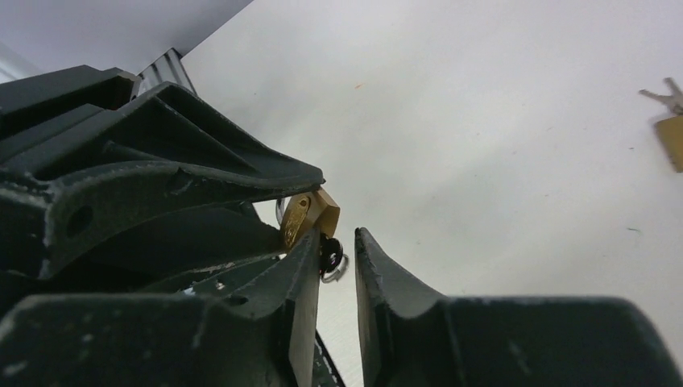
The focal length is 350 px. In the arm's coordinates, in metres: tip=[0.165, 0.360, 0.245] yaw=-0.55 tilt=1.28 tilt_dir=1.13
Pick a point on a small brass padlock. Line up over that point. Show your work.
Small brass padlock: pixel (312, 211)
Spot straight below the gripper: (413, 290)
Offset right in the image ≈ -0.012 m
Offset up in the image ≈ 0.012 m
Image right, in the arm's axes = (cos(yaw), sin(yaw)) = (cos(-0.55), sin(-0.55)) = (0.853, -0.523)
Image up, in the arm's axes = (-sin(yaw), cos(yaw)) = (0.523, 0.853)
Move = offset right × image right + offset up × image up = -0.012 × (0.853, -0.523) + 0.012 × (0.523, 0.853) = (-0.004, 0.017) m
Goal = tip + move = (0.165, 0.360) + (-0.004, 0.017) = (0.161, 0.377) m
Length of the move = √((-0.004)² + 0.017²) = 0.017 m
Lined up already (within 0.02 m)? 0.017 < 0.02, so yes
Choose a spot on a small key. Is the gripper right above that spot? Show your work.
Small key: pixel (676, 109)
Spot straight below the gripper: (413, 290)
Offset right in the image ≈ 0.262 m
Offset up in the image ≈ 0.157 m
Image right, in the arm's axes = (cos(yaw), sin(yaw)) = (cos(-0.55), sin(-0.55)) = (0.853, -0.523)
Image up, in the arm's axes = (-sin(yaw), cos(yaw)) = (0.523, 0.853)
Move = offset right × image right + offset up × image up = 0.262 × (0.853, -0.523) + 0.157 × (0.523, 0.853) = (0.306, -0.003) m
Goal = tip + move = (0.165, 0.360) + (0.306, -0.003) = (0.471, 0.357) m
Length of the move = √(0.306² + (-0.003)²) = 0.306 m
Lined up (within 0.02 m)? 0.306 ≥ 0.02, so no
